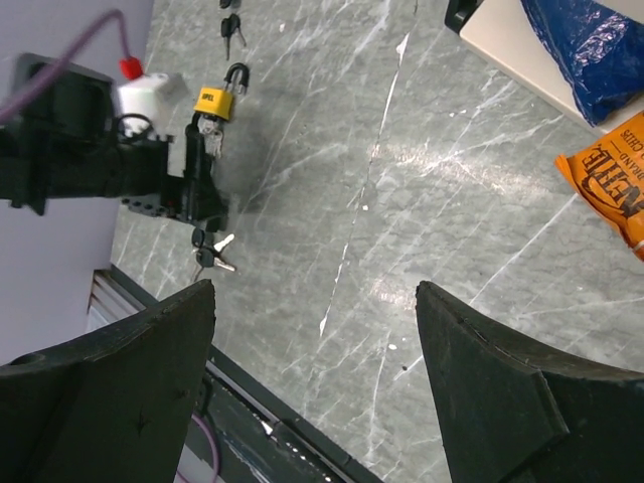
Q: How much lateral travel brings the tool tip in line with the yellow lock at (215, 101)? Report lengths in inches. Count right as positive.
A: -5.8
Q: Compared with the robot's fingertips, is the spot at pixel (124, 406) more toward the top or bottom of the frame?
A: bottom
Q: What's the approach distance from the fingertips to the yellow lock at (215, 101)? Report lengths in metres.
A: 0.392
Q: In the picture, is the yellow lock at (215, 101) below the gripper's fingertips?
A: no
